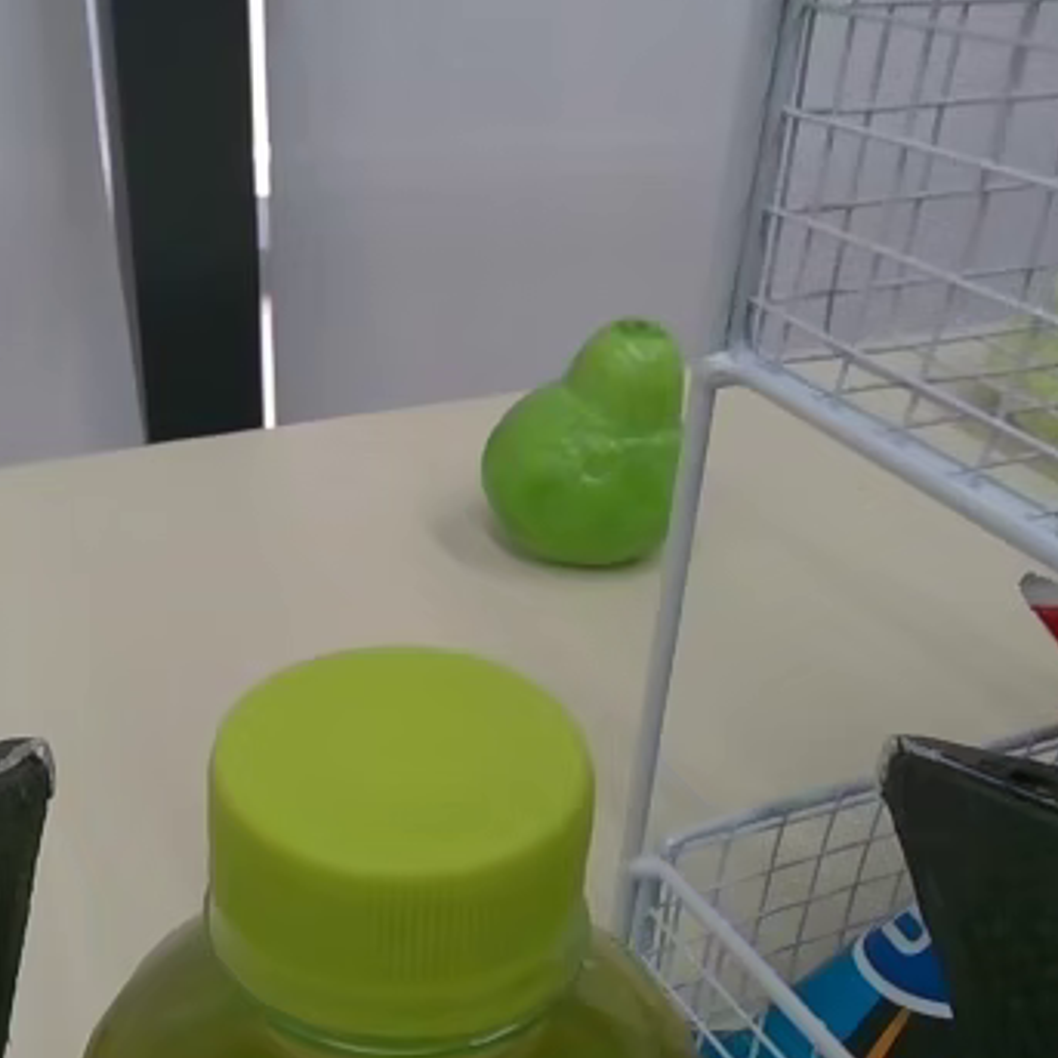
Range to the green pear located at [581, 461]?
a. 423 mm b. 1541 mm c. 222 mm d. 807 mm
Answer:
a
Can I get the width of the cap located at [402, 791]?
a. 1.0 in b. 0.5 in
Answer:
a
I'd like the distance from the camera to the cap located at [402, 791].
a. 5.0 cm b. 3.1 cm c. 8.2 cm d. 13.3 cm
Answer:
c
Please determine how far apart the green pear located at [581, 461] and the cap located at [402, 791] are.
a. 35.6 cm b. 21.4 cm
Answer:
a
